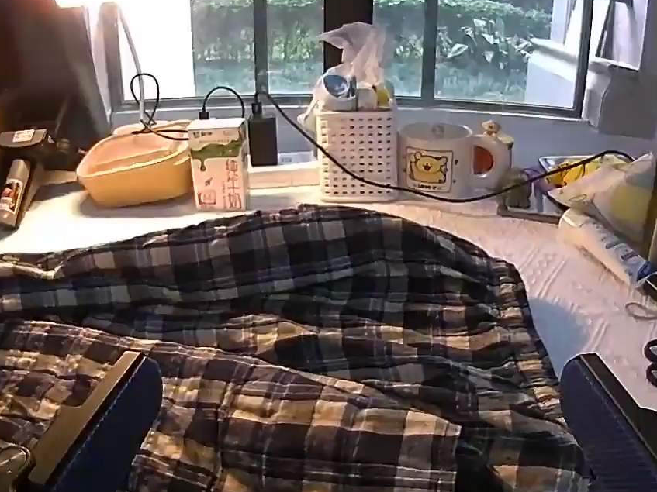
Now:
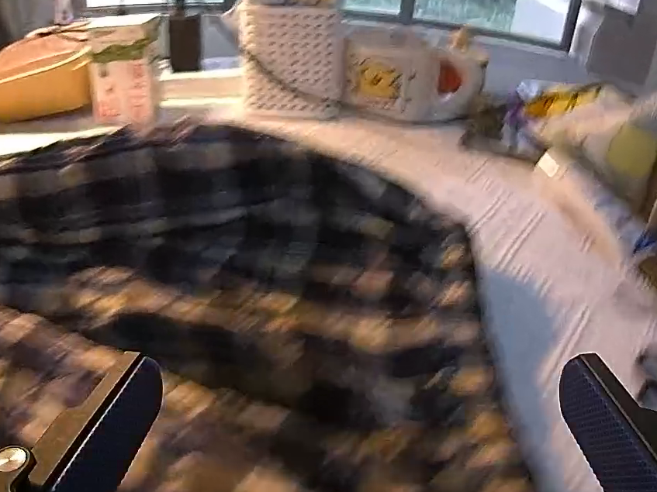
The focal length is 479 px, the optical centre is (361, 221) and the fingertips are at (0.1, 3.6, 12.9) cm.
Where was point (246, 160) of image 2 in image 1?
[353, 233]
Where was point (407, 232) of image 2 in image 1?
[473, 275]
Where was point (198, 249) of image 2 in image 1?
[321, 299]
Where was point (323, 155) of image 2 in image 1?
[411, 226]
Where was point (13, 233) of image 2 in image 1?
[161, 294]
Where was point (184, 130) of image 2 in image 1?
[306, 213]
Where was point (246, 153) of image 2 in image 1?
[353, 227]
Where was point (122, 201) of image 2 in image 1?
[256, 267]
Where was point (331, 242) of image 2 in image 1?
[418, 289]
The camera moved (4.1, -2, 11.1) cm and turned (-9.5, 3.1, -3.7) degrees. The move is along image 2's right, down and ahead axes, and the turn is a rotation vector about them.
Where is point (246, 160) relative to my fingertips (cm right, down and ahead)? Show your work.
In image 1: (353, 233)
Lens distortion: small
With the camera's turn undone = (353, 233) rotated by (9.5, -3.1, 3.7) degrees = (329, 152)
Shift in x = 329 - 246 = 83 px
Pixels from centre = 329 - 361 = -32 px
Depth = (focal length * move right - pixels from centre * move ahead) / shift = (479 * 4.1 - (-32) * 11.1) / 83 = (1963.9 - (-355.2)) / 83 = 2319.1 / 83 = 27.9 cm
Right of the camera: about -6.9 cm
Down from the camera: about -3.6 cm
From the fingertips = (right, down, depth) - fingertips = (-6.9, -3.6, 27.9) - (0.1, 3.6, 12.9) = (-7.0, -7.2, 15.0) cm
Between the fingers? no
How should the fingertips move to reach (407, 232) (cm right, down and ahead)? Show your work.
In image 1: (473, 275)
Lens distortion: too large to triangulate
Depth: about 26.8 cm
Right of the camera = (x - centre x) * depth / focal length = (407 - 361) * 26.8 / 479 = 2.6 cm
Down from the camera = (y - centre y) * depth / focal length = (232 - 221) * 26.8 / 479 = 0.6 cm
From the fingertips = (right, down, depth) - fingertips = (2.6, 0.6, 26.8) - (0.1, 3.6, 12.9) = (2.5, -3.0, 13.9) cm
Between the fingers? no
